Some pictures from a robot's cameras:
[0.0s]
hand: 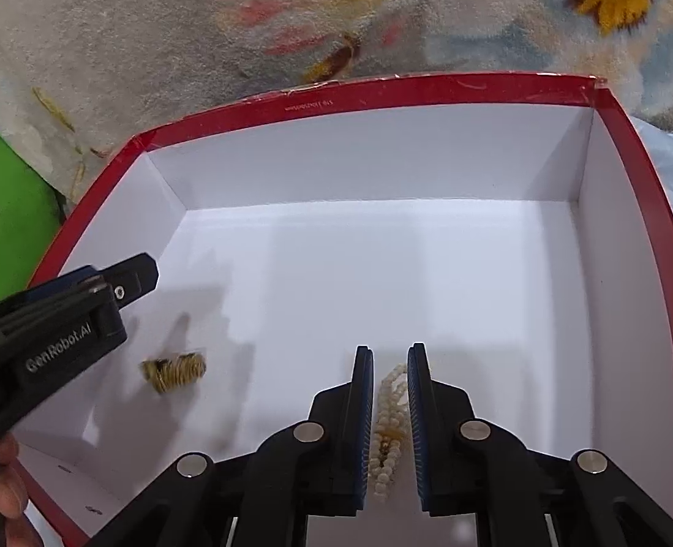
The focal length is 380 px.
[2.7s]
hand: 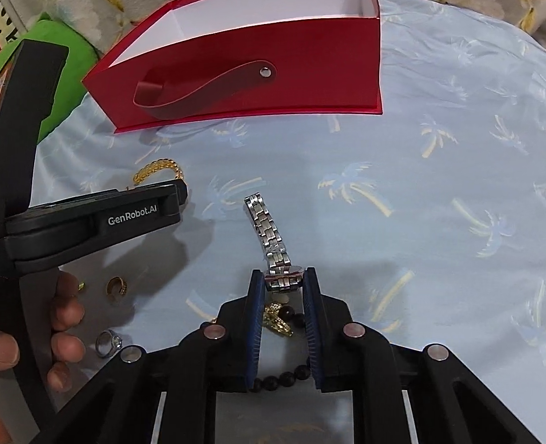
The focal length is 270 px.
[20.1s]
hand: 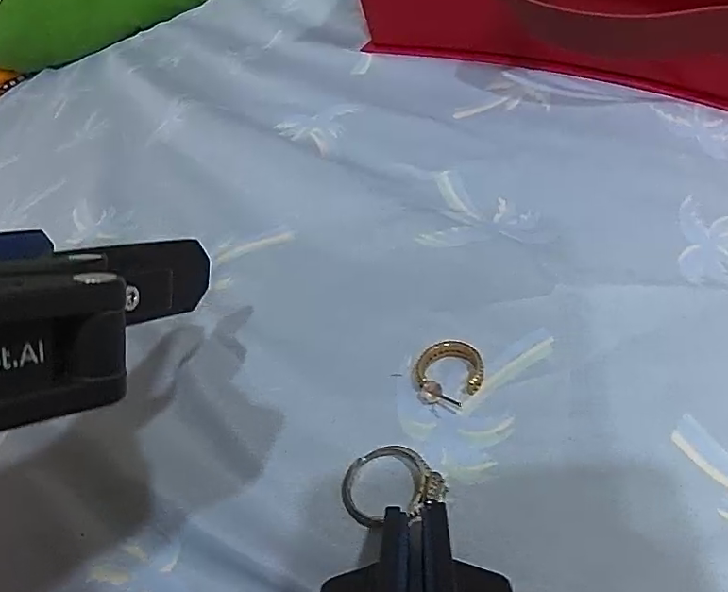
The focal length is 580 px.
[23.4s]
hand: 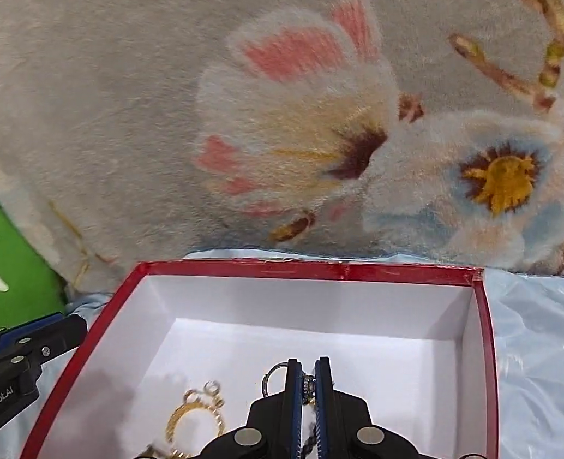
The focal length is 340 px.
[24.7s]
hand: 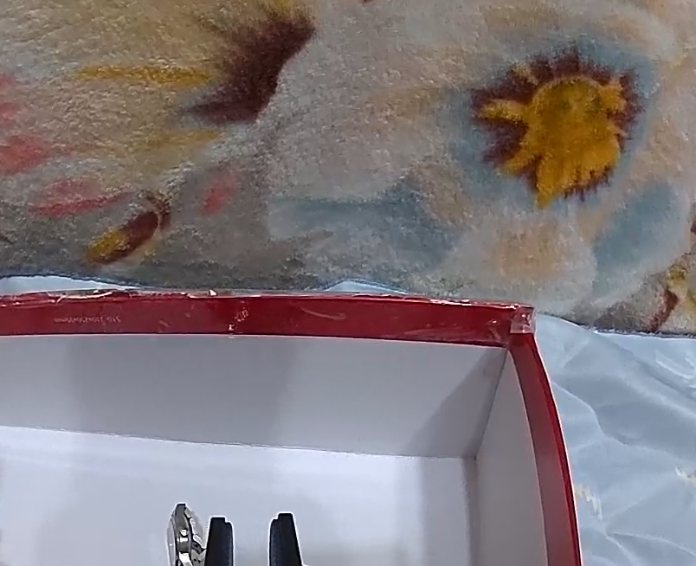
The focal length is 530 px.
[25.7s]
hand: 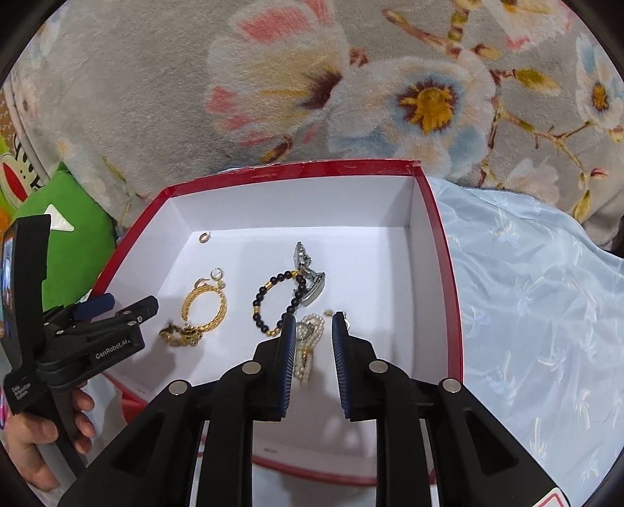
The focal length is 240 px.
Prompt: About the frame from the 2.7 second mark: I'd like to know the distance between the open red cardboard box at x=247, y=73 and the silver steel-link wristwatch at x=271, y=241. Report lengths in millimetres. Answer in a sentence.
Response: My estimate is 146 mm.

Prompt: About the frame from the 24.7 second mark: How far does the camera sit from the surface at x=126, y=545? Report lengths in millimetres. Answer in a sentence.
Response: I'd say 194 mm.

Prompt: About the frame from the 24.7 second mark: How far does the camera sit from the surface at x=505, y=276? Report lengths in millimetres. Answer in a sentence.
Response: The surface at x=505, y=276 sits about 255 mm away.

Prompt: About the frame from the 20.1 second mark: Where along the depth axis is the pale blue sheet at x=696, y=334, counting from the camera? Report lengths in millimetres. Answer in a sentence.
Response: I'd estimate 145 mm.

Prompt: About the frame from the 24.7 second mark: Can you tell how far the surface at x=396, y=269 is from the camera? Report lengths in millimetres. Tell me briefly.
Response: 262 mm or so.

